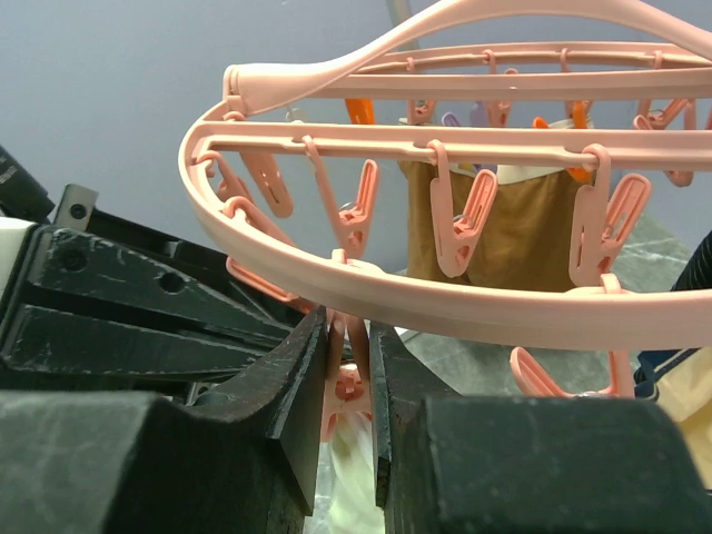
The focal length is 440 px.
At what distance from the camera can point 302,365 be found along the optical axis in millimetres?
95

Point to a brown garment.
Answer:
(523,228)

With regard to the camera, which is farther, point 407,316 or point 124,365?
point 124,365

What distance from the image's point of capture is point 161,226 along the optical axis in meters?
0.665

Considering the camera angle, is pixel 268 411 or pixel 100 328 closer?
pixel 268 411

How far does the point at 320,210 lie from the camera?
68.1 centimetres

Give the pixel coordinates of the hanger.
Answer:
(445,298)

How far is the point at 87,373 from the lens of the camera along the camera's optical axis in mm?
152

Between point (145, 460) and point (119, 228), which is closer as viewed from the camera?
point (145, 460)

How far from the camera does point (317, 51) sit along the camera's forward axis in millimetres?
542

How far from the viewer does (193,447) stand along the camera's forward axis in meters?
0.041

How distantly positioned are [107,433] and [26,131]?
2.286 ft

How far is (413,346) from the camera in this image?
2.005 feet

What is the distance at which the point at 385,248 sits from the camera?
0.737m

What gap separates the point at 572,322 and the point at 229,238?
105mm

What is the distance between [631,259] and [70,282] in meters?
0.656

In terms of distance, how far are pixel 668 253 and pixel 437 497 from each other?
2.290ft

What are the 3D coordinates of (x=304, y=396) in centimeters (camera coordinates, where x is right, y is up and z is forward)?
(-1.2, -2.6, 8.7)

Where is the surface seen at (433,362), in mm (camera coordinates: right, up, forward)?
(91, -129, 582)
